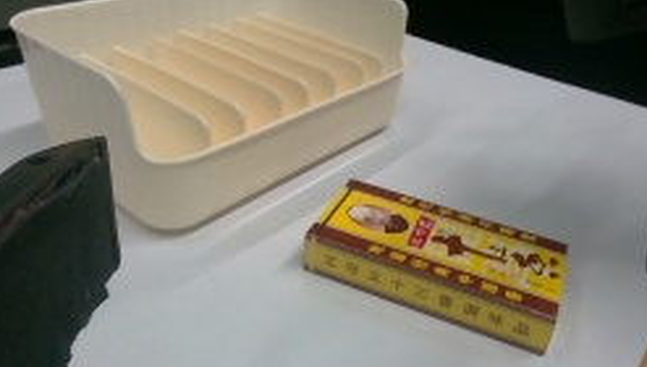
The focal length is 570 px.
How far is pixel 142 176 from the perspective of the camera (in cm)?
28.2

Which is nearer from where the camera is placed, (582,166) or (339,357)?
(339,357)

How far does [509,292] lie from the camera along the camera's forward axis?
257 millimetres

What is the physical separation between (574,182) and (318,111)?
0.187 metres

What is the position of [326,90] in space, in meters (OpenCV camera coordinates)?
(0.002, -0.059, 0.358)

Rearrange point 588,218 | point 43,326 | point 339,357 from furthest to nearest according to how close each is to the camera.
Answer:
1. point 588,218
2. point 339,357
3. point 43,326

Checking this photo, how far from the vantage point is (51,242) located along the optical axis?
0.236 ft

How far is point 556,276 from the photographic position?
0.267m

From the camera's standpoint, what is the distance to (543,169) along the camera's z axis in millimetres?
399

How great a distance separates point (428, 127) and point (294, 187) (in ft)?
0.455

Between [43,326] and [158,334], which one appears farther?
[158,334]

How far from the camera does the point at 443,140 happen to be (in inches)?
16.78

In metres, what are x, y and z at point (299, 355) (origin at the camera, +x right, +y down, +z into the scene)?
(-0.010, 0.073, 0.249)

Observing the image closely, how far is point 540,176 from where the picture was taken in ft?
1.285

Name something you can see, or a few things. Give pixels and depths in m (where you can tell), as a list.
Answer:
- box (436,263): 0.268 m
- tray (223,85)

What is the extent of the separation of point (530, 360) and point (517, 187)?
0.484ft

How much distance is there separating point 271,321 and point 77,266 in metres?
0.192

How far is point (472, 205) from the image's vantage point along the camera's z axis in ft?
1.163
